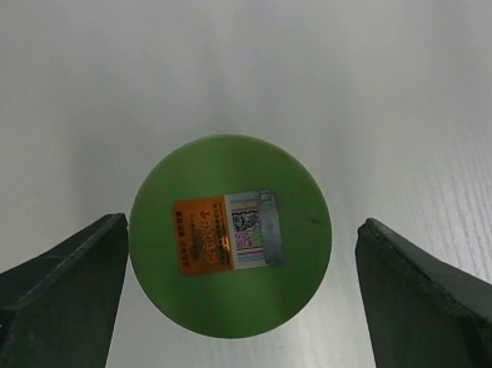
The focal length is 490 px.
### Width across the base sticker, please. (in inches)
0.9 inches

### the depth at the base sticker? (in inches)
4.5 inches

